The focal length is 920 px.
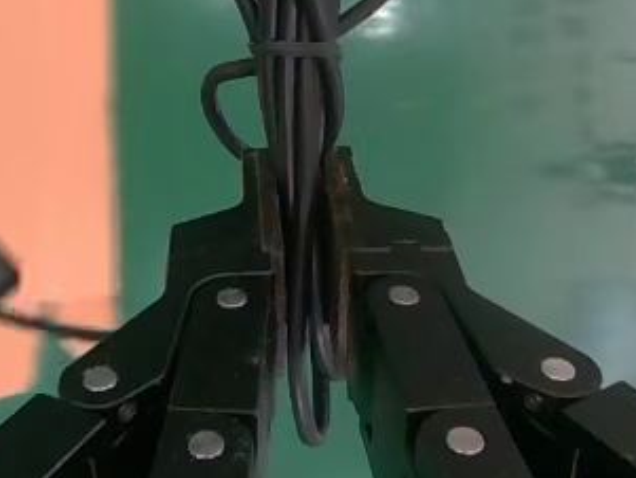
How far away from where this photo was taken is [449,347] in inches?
4.16

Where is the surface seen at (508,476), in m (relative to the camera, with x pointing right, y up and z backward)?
(0.017, -0.021, -0.087)

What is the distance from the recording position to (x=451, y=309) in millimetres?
116

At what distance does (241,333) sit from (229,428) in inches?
0.70

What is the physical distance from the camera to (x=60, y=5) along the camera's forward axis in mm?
514

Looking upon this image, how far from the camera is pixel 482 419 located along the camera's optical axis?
95mm

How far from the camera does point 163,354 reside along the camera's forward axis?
106 millimetres

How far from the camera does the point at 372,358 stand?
0.113 m

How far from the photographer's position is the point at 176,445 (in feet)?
0.296

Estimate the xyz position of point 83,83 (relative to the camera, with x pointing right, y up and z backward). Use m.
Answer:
(-0.141, 0.093, -0.535)

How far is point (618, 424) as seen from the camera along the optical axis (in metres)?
0.097

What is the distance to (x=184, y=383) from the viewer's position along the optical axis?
9.9 centimetres

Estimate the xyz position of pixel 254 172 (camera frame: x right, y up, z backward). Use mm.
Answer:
(-10, 10, -141)
